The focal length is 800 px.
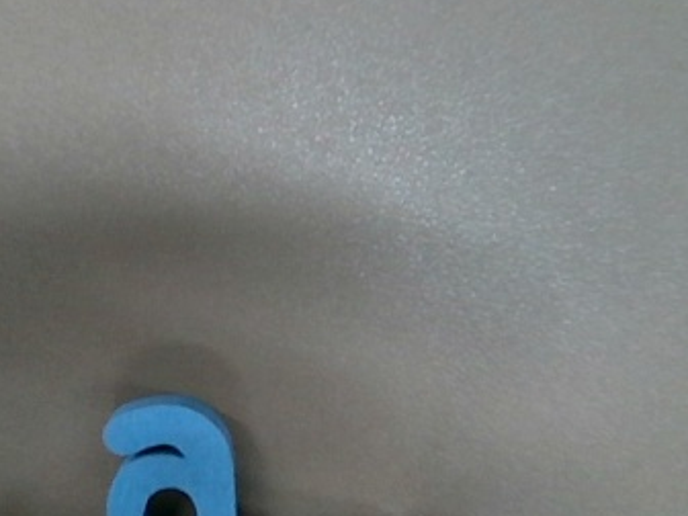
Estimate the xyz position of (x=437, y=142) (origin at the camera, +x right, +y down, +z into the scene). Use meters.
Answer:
(0.016, -0.021, 0.146)

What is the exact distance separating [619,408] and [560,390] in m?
0.012

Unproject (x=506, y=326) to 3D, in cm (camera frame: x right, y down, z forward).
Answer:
(2.9, 1.3, 15.0)

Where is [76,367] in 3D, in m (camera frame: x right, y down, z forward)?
(-0.050, 0.020, 0.142)

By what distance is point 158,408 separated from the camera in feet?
0.440

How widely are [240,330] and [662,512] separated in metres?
0.087

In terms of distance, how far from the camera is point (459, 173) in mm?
147

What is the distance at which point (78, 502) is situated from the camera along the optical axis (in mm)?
144

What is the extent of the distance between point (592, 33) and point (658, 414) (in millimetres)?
71

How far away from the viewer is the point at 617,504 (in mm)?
154

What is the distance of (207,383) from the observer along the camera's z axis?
5.71 inches

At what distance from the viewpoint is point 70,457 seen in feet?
0.471

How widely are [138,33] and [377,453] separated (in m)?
0.088

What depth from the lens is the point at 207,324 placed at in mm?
144

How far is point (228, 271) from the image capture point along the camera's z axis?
0.144 m

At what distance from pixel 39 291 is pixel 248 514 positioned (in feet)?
0.188

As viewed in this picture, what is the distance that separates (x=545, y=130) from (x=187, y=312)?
73 mm

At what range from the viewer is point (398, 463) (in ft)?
0.490
